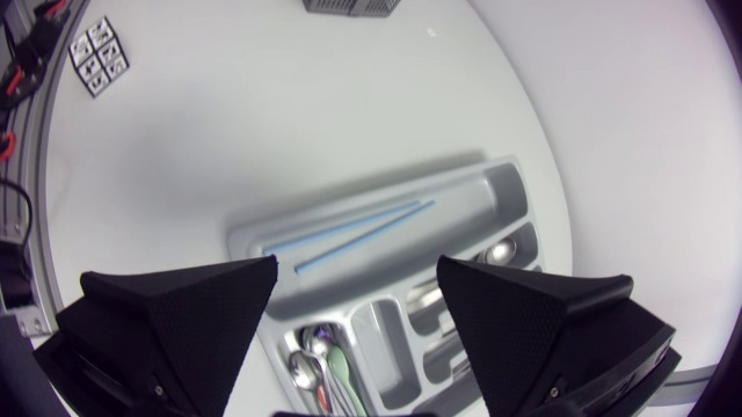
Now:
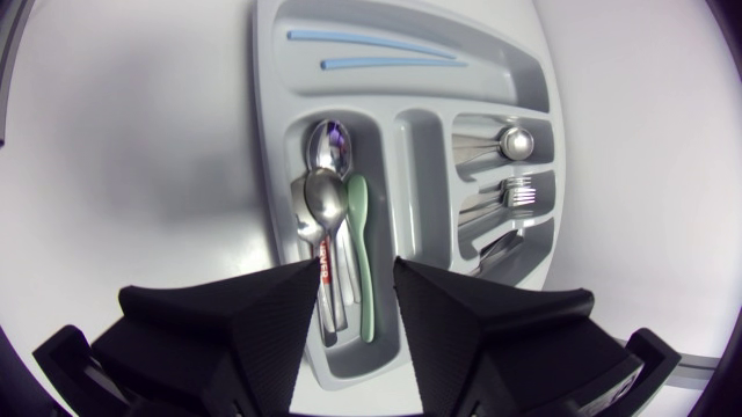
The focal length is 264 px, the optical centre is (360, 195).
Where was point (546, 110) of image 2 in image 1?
[525, 213]
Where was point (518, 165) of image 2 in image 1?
hidden
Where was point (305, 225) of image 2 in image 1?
[302, 380]
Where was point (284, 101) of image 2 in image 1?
[273, 327]
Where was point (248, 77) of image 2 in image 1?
hidden
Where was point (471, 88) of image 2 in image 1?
[442, 223]
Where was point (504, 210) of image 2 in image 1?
hidden
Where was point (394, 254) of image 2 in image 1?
[370, 395]
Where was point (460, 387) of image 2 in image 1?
on the gripper
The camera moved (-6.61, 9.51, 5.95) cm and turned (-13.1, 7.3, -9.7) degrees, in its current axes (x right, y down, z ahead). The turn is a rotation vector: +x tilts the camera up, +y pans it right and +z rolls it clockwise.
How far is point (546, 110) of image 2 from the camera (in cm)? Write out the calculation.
In image 1: (525, 213)
Lens distortion: too large to triangulate
Depth ≈ 27.4 cm
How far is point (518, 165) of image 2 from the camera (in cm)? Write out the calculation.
In image 1: hidden, so can't triangulate
Depth ≈ 27.1 cm
